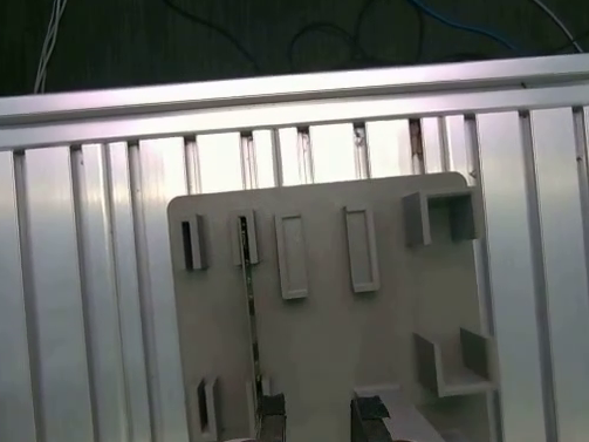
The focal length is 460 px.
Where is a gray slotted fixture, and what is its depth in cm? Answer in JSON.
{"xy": [385, 303], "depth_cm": 31.7}
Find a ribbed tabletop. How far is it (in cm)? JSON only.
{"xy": [59, 303], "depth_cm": 32.1}
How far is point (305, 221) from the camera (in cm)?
31.5
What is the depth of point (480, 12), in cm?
117.1
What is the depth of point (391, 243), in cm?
31.8
